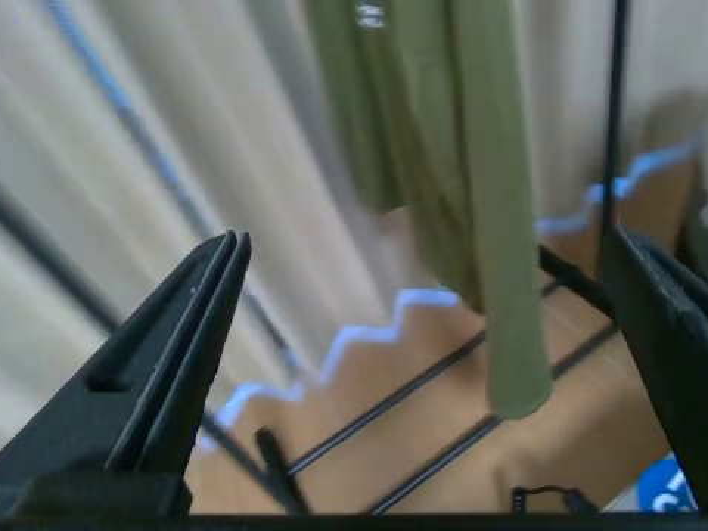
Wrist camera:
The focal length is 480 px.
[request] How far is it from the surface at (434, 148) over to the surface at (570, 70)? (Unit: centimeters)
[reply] Estimated: 67.8 cm.
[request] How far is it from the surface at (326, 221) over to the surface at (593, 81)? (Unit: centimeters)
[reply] Estimated: 62.6 cm.
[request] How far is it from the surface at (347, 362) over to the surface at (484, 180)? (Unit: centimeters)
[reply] Estimated: 77.2 cm.
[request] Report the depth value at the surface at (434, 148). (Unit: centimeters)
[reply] The depth is 41.3 cm.
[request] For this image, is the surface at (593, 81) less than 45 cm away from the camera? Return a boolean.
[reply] False
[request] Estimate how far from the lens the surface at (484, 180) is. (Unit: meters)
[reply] I'd estimate 0.385 m.
